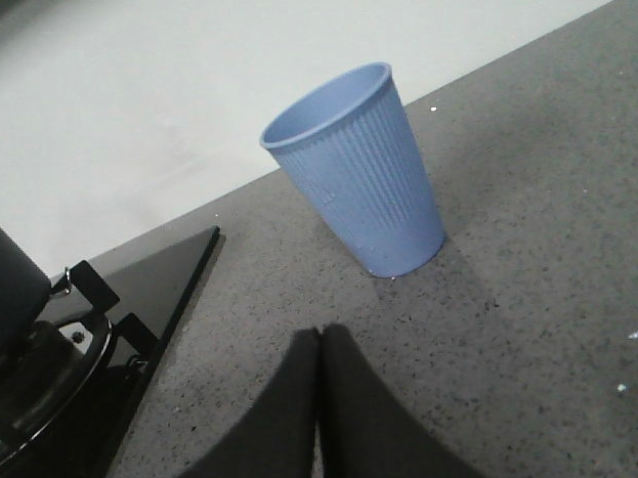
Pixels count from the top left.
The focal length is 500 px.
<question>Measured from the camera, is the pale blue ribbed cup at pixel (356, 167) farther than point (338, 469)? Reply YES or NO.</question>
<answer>YES</answer>
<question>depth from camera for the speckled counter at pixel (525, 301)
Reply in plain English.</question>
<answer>Roughly 23.4 cm.</answer>
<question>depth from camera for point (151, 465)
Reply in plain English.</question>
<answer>I'd say 27.9 cm.</answer>
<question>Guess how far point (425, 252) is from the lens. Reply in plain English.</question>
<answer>Approximately 29.1 cm.</answer>
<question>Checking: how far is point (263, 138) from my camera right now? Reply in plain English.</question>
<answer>Approximately 28.0 cm.</answer>
